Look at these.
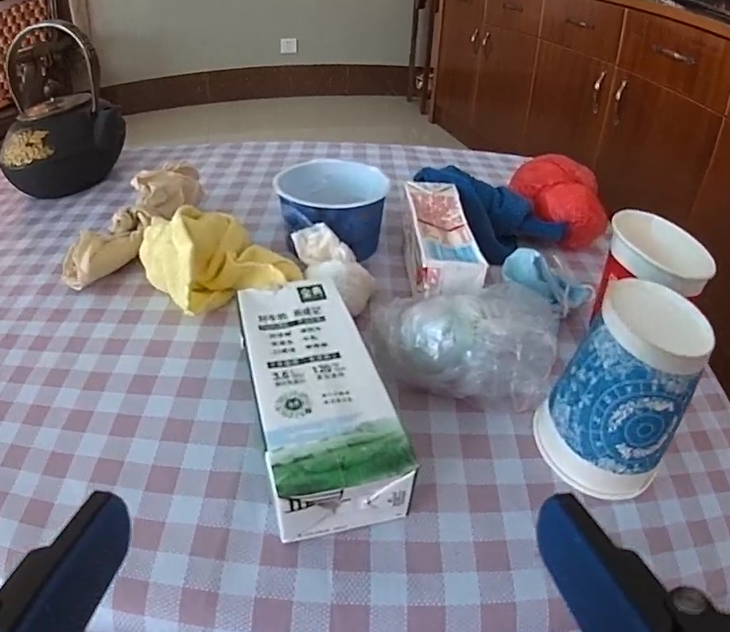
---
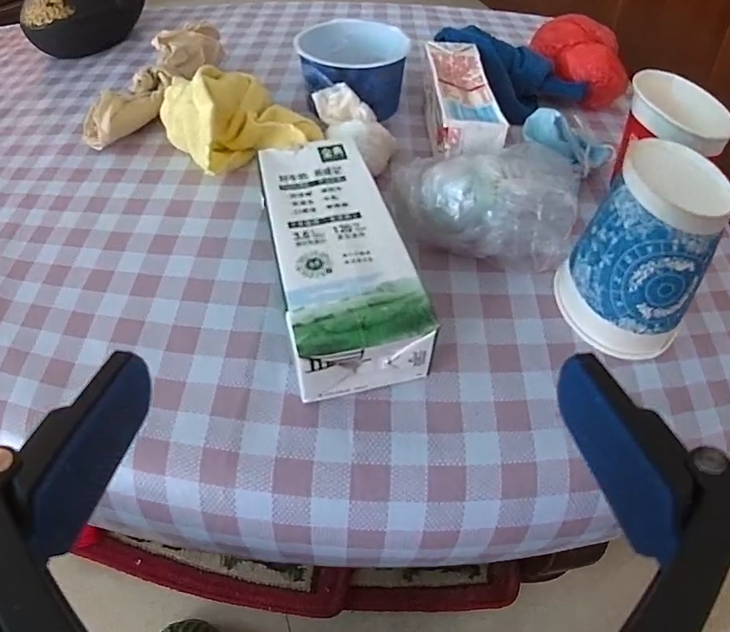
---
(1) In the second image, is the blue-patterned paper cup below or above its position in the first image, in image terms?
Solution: above
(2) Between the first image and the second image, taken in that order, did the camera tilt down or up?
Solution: down
